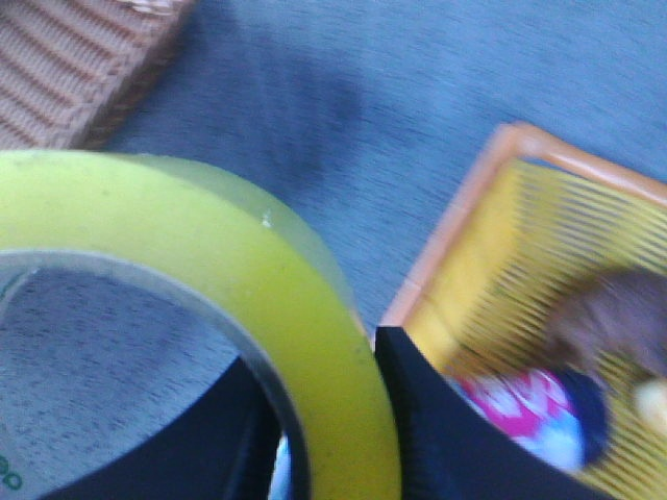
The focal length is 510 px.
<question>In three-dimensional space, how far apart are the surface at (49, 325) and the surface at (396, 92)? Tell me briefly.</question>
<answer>roughly 11.4 inches</answer>
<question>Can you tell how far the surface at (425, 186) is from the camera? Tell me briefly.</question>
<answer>Depth: 14.1 inches.</answer>
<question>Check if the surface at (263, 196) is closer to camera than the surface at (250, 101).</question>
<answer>yes</answer>
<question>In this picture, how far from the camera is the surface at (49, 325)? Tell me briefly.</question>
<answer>Maybe 13.4 inches.</answer>
